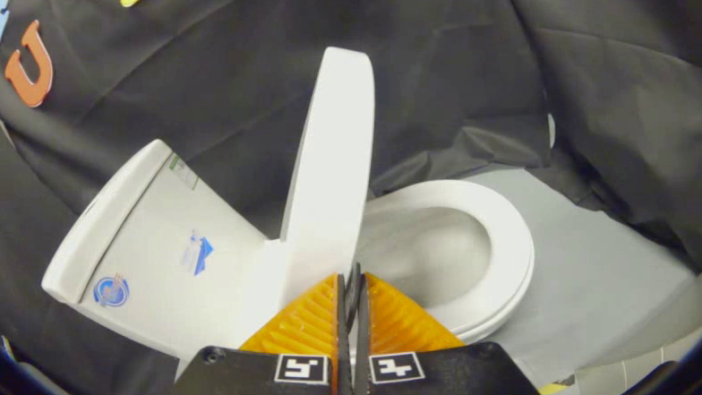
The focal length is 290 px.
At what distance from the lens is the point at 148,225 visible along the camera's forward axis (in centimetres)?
33.8

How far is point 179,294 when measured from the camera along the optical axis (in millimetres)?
338

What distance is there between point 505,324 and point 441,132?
2.545 ft

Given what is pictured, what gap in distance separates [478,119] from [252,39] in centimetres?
81.8

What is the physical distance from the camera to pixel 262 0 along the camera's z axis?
22.46 inches

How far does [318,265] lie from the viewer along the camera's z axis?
14.5 centimetres

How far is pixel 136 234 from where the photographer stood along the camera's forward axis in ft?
1.02

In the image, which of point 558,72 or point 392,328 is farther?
point 558,72

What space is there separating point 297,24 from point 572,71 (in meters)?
0.76

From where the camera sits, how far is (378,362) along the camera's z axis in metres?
0.07

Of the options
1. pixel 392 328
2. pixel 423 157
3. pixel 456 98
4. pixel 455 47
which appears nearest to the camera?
pixel 392 328

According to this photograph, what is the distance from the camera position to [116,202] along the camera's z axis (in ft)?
0.96

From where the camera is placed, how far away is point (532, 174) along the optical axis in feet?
3.03

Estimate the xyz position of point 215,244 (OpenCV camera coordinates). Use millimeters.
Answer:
(-235, 100, 461)

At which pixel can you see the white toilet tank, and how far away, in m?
(164, 256), 0.344 m

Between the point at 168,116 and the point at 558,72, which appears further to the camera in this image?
the point at 168,116

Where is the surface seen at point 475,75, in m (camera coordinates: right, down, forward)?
(0.413, -0.443, 0.798)

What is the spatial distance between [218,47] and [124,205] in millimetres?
604
